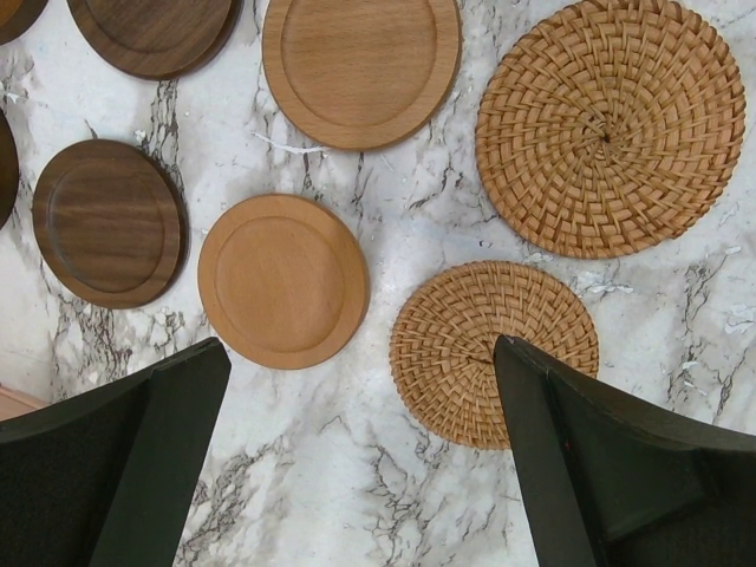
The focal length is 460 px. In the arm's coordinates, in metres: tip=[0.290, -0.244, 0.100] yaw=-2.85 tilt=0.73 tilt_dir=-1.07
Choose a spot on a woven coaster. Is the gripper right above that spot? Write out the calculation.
Woven coaster: pixel (450, 324)
Spot straight below the gripper: (397, 298)
Offset right in the picture ~ 0.027 m
Offset up in the picture ~ -0.011 m
Picture right, in the arm's axes = (cos(yaw), sin(yaw)) = (cos(-2.85), sin(-2.85)) = (-0.958, -0.287)
Picture up, in the arm's axes = (-sin(yaw), cos(yaw)) = (0.287, -0.958)
Move = offset right * picture right + offset up * picture up = 0.027 * (-0.958, -0.287) + (-0.011) * (0.287, -0.958) = (-0.029, 0.003) m
New position = tip + move = (0.290, -0.244) + (-0.029, 0.003) = (0.261, -0.241) m
Length of the move = sqrt((-0.029)**2 + 0.003**2) = 0.029 m
Lined up (within 0.02 m)? 0.029 >= 0.02, so no
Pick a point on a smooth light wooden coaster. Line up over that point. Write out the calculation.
Smooth light wooden coaster: pixel (285, 280)
Spot straight below the gripper: (397, 298)
Offset right in the picture ~ -0.056 m
Offset up in the picture ~ 0.008 m
Picture right, in the arm's axes = (cos(yaw), sin(yaw)) = (cos(-2.85), sin(-2.85)) = (-0.958, -0.287)
Picture up, in the arm's axes = (-sin(yaw), cos(yaw)) = (0.287, -0.958)
Move = offset right * picture right + offset up * picture up = -0.056 * (-0.958, -0.287) + 0.008 * (0.287, -0.958) = (0.056, 0.008) m
New position = tip + move = (0.290, -0.244) + (0.056, 0.008) = (0.346, -0.236) m
Length of the move = sqrt(0.056**2 + 0.008**2) = 0.057 m
Lined up to begin with (within 0.02 m)? 0.057 >= 0.02, so no
